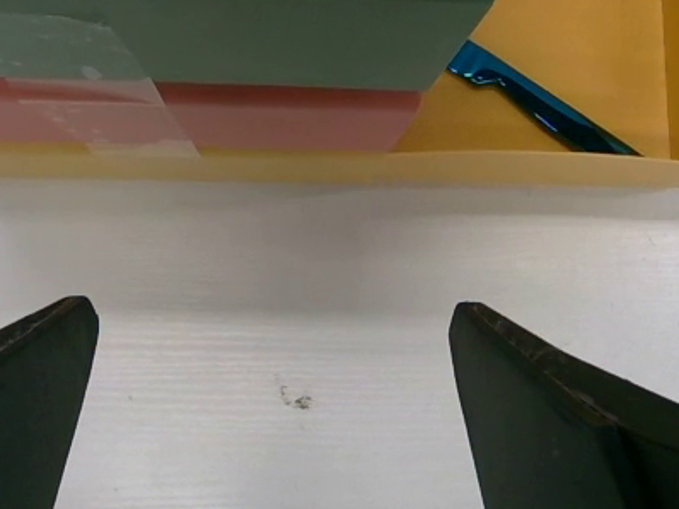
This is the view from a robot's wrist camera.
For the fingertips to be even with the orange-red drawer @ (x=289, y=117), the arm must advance 8.0cm.
